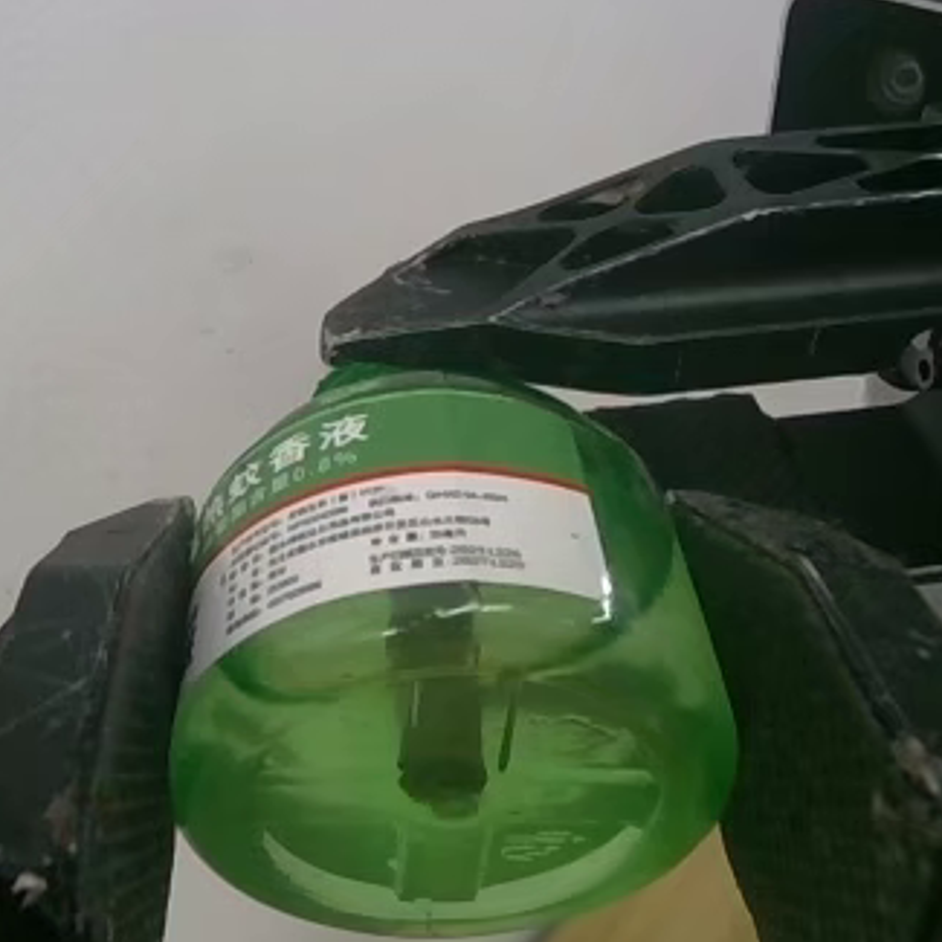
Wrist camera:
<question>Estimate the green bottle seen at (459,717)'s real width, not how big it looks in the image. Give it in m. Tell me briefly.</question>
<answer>0.037 metres, roughly.</answer>
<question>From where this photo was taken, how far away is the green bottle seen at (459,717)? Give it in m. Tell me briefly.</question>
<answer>The camera is 0.075 metres from the green bottle seen at (459,717).</answer>
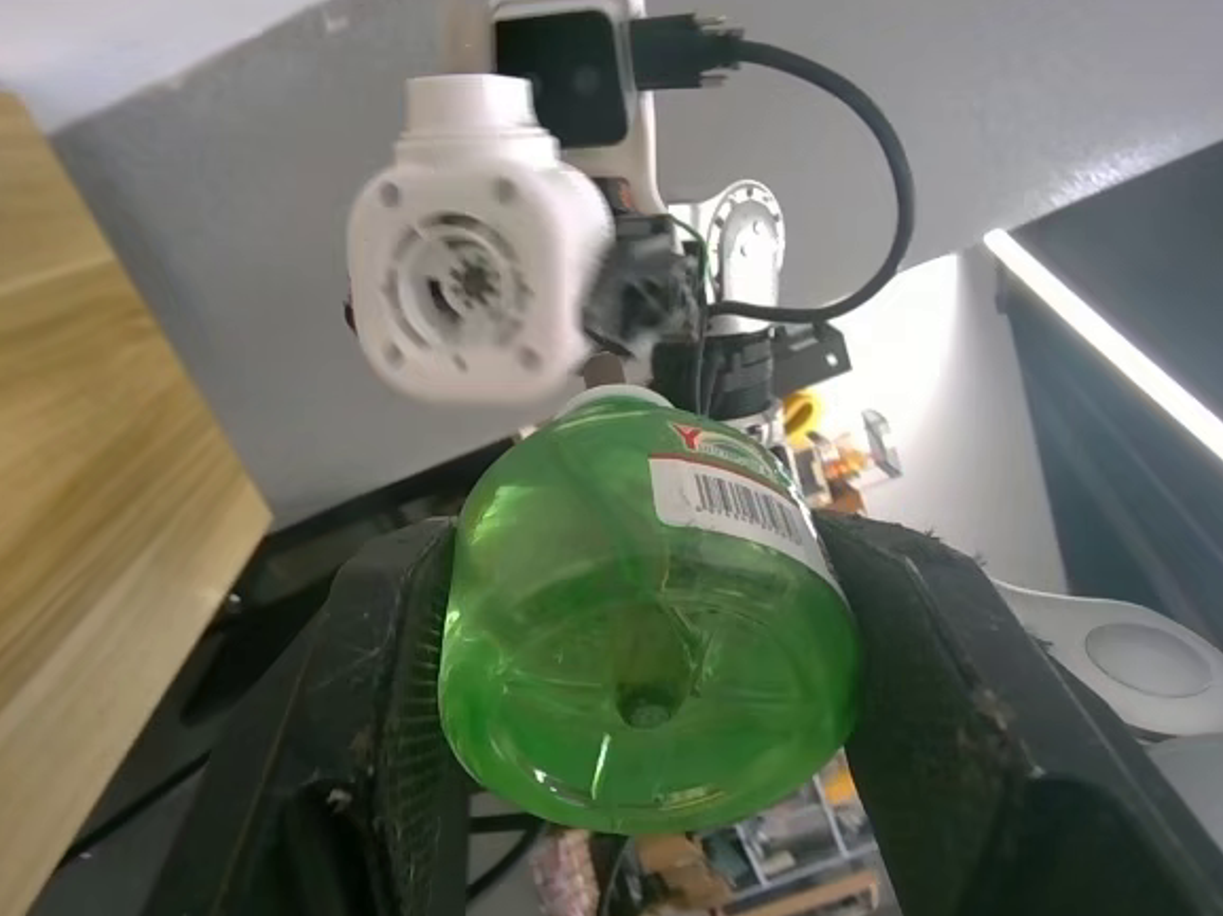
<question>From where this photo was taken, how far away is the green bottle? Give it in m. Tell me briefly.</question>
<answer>The camera is 0.084 metres from the green bottle.</answer>
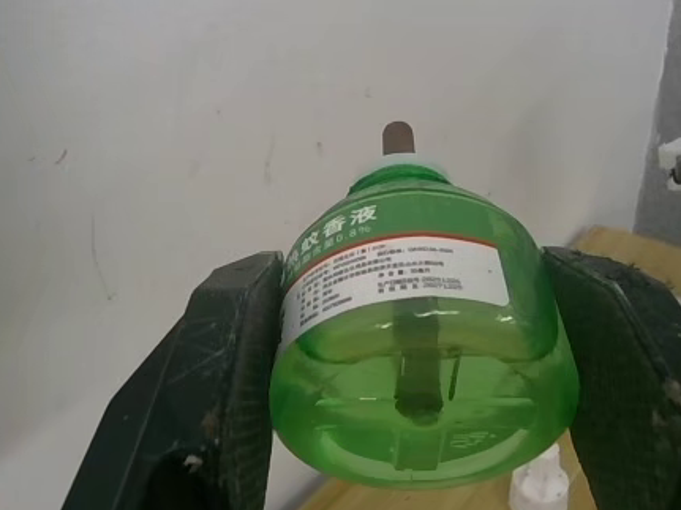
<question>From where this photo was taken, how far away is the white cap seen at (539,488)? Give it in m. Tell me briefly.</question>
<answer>The camera is 0.327 metres from the white cap seen at (539,488).</answer>
